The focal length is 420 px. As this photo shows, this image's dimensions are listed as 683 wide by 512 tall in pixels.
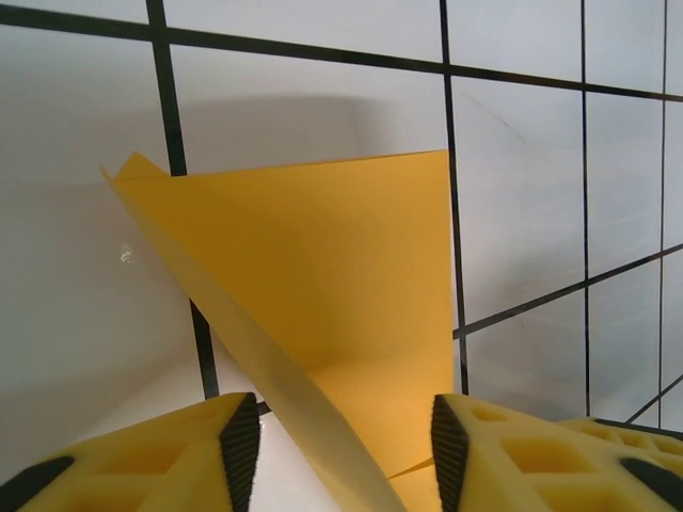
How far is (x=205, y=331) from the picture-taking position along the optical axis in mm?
111

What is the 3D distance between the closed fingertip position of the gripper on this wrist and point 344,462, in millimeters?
39

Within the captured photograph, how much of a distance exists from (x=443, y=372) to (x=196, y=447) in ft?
0.272

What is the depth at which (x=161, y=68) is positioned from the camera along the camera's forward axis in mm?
100

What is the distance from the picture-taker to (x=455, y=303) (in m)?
0.165

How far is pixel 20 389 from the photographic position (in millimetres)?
89

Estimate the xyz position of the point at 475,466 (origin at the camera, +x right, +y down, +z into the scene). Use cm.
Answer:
(2.1, 3.2, 6.5)

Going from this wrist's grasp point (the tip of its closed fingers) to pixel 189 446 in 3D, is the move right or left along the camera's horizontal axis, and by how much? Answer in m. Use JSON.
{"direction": "left", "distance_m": 0.026}

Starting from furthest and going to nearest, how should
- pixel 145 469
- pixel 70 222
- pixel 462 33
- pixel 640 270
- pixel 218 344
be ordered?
pixel 640 270, pixel 462 33, pixel 218 344, pixel 70 222, pixel 145 469

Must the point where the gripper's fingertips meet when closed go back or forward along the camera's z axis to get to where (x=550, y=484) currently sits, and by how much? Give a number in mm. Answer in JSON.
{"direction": "back", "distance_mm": 37}

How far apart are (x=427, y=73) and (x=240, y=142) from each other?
0.250 ft

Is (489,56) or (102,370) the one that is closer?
(102,370)

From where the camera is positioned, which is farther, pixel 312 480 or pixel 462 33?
pixel 462 33

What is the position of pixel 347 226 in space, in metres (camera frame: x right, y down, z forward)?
(0.002, -0.008, 0.102)

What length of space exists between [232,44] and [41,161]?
0.054m

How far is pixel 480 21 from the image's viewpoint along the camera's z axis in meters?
0.163

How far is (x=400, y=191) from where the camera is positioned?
10.7cm

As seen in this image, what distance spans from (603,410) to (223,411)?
0.816 ft

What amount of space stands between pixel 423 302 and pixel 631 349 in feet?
0.712

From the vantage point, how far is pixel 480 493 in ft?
0.205

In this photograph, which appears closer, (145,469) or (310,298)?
(145,469)

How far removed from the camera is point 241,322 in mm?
97

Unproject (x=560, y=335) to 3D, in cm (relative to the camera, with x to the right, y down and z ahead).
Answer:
(11.2, 3.9, 21.1)

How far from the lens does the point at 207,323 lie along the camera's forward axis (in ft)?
0.364

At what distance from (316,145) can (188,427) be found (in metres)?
0.084

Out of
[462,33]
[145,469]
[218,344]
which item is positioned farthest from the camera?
[462,33]

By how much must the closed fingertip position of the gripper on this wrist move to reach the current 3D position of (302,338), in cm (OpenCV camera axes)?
(-1.0, -1.5, 0.9)
